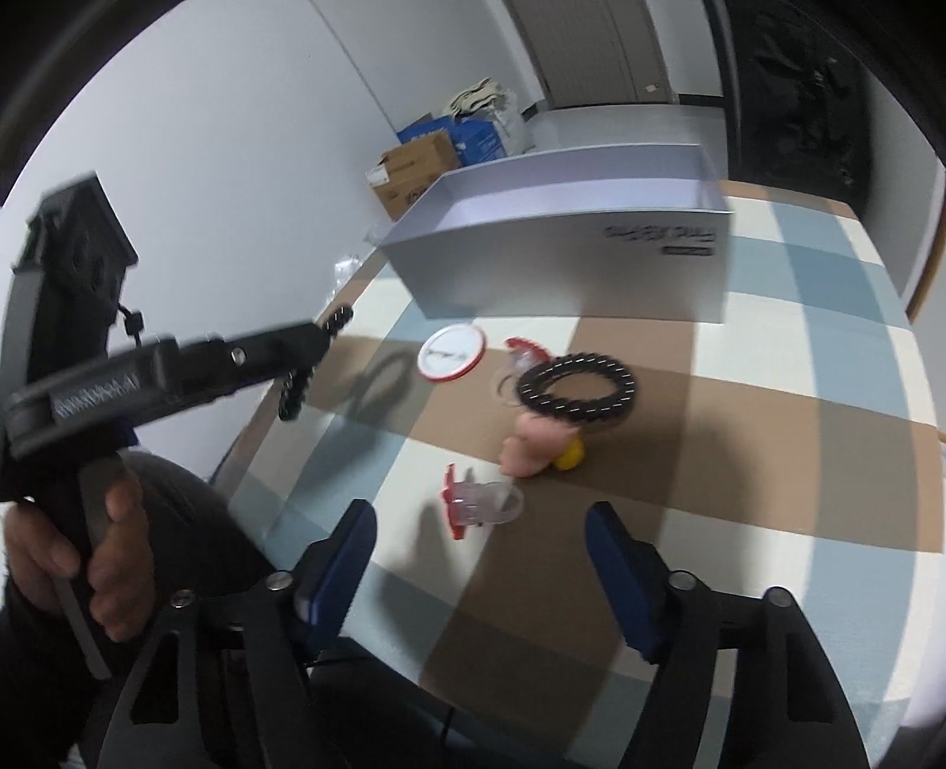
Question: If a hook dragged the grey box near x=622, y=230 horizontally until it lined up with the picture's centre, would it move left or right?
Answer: left

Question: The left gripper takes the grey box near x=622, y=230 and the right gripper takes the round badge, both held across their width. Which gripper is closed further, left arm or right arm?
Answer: right arm

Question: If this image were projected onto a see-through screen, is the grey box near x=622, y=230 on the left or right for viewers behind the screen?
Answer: left

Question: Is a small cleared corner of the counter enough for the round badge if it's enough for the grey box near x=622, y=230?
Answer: yes

